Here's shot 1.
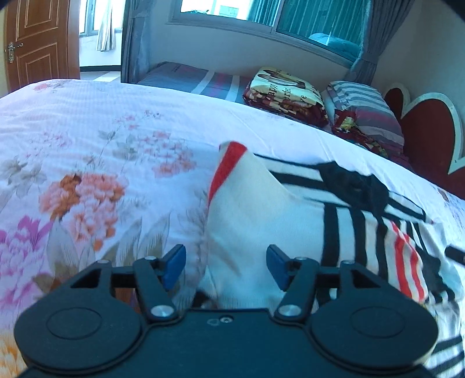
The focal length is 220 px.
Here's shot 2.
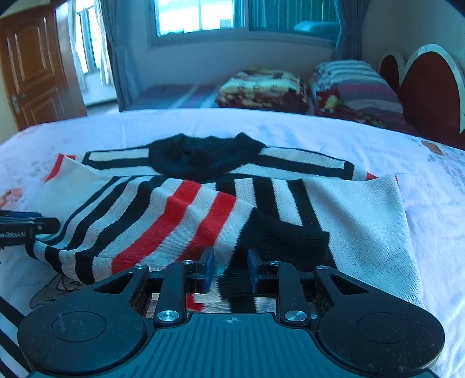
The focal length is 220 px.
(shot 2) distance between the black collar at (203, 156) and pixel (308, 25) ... 2.103 m
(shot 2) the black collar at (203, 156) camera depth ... 0.267 m
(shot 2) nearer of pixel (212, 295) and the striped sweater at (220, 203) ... pixel (212, 295)
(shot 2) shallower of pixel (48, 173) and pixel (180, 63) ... pixel (48, 173)
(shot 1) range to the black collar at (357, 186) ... 0.305 m
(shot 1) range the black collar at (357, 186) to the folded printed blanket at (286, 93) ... 0.966 m
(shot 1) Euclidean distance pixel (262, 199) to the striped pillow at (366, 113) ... 1.318 m
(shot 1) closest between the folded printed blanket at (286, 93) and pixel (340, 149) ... pixel (340, 149)
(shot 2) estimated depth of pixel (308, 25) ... 1.431 m
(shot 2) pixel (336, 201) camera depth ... 0.200 m
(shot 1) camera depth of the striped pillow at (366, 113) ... 1.080 m
